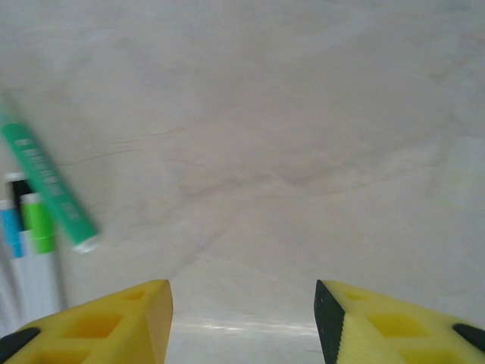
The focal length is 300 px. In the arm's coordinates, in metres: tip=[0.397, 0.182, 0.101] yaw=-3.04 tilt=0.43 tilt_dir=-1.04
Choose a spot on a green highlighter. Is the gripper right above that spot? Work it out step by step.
Green highlighter: pixel (46, 181)
Where the gripper would land: (269, 231)
Gap right in the image ≈ -0.143 m
Gap up in the image ≈ 0.031 m
Image right, in the arm's axes = (cos(yaw), sin(yaw)) = (cos(-3.04), sin(-3.04)) = (-0.995, -0.101)
Image up, in the arm's axes = (-sin(yaw), cos(yaw)) = (0.101, -0.995)
Move = gap right × image right + gap up × image up = -0.143 × (-0.995, -0.101) + 0.031 × (0.101, -0.995) = (0.145, -0.016) m
Target = tip + move = (0.397, 0.182) + (0.145, -0.016) = (0.542, 0.166) m
Length of the move = √(0.145² + (-0.016)²) = 0.146 m
Lined up (within 0.02 m)? 0.146 ≥ 0.02, so no
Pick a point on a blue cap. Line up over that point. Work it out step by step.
Blue cap: pixel (12, 238)
Where the gripper would land: (269, 231)
Gap right in the image ≈ -0.178 m
Gap up in the image ≈ -0.009 m
Image right, in the arm's axes = (cos(yaw), sin(yaw)) = (cos(-3.04), sin(-3.04)) = (-0.995, -0.101)
Image up, in the arm's axes = (-sin(yaw), cos(yaw)) = (0.101, -0.995)
Move = gap right × image right + gap up × image up = -0.178 × (-0.995, -0.101) + (-0.009) × (0.101, -0.995) = (0.176, 0.027) m
Target = tip + move = (0.397, 0.182) + (0.176, 0.027) = (0.573, 0.209) m
Length of the move = √(0.176² + 0.027²) = 0.178 m
Lined up before the move (within 0.02 m)? 0.178 ≥ 0.02, so no
